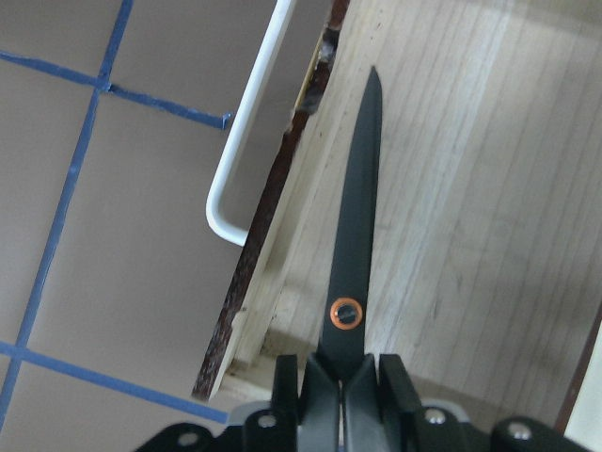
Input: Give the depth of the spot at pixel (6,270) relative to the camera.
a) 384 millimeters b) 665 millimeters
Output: a
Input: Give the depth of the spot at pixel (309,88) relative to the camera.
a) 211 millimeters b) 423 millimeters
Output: a
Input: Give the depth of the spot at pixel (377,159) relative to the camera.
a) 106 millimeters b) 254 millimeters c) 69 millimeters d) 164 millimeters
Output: d
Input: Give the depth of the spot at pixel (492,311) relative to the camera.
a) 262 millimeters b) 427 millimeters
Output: a
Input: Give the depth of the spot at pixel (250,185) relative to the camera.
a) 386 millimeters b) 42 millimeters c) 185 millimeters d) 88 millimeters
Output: a
